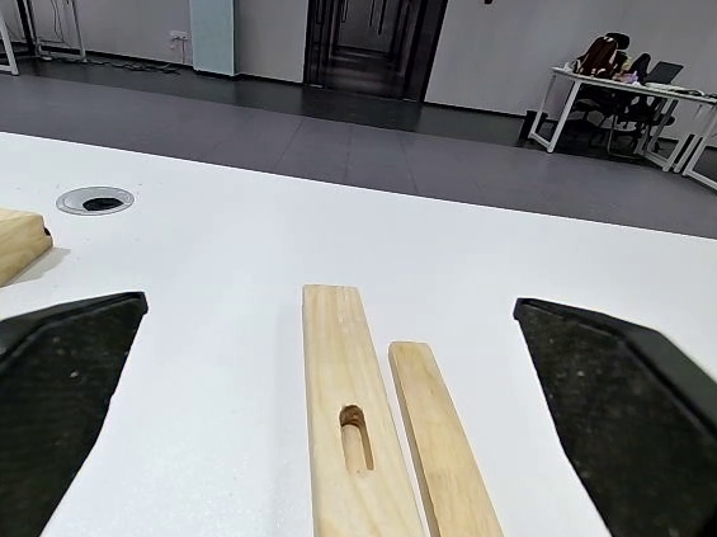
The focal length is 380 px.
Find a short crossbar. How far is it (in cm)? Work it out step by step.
Pixel: (442, 452)
Edges: (414, 462), (469, 444)
Size in the image = sqrt((469 - 414)^2 + (462 - 444)^2) = 58 px
Actual size ≈ 2.6 cm
Distance = focal length * actual size / size in the image = 380 * 2.6 / 58 = 17.0 cm
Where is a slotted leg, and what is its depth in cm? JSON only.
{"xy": [345, 444], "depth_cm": 15.8}
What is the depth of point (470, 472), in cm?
15.8
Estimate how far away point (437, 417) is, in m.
0.179
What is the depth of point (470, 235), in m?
0.387
